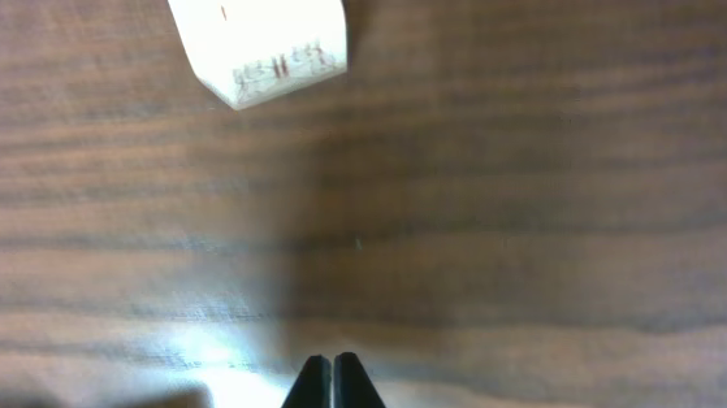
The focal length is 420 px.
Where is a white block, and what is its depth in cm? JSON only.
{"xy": [263, 44], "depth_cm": 7.9}
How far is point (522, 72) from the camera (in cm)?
10.4
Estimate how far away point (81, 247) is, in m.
0.112
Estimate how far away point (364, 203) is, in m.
0.108
